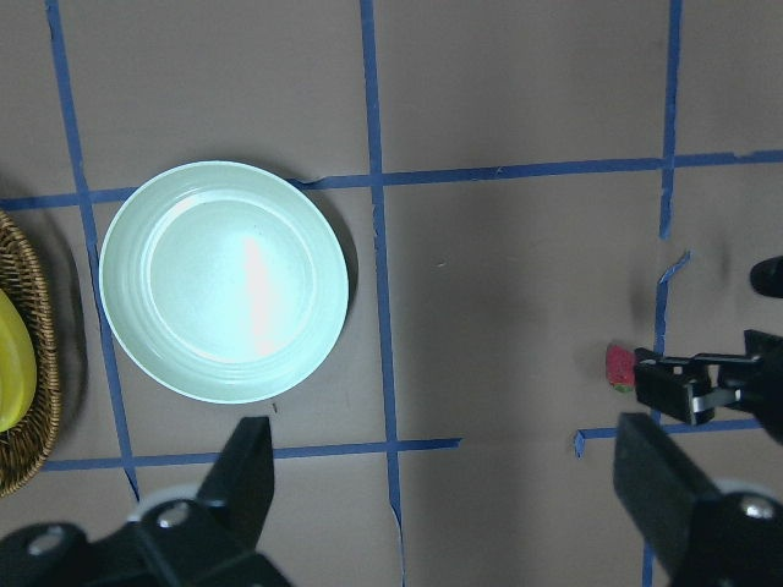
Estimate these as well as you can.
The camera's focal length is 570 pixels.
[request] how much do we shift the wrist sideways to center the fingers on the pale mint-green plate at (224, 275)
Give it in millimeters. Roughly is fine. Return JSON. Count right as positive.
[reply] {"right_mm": -165}
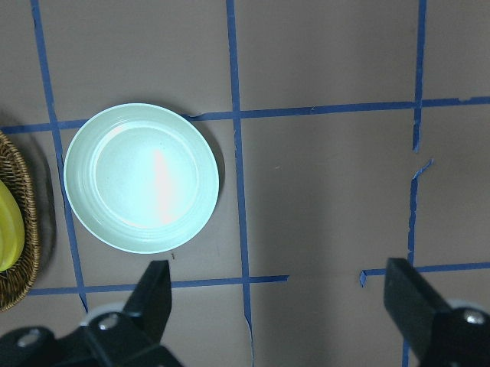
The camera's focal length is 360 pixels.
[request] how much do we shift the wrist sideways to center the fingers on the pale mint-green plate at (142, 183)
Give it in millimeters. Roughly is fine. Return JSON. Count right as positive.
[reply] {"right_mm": -165}
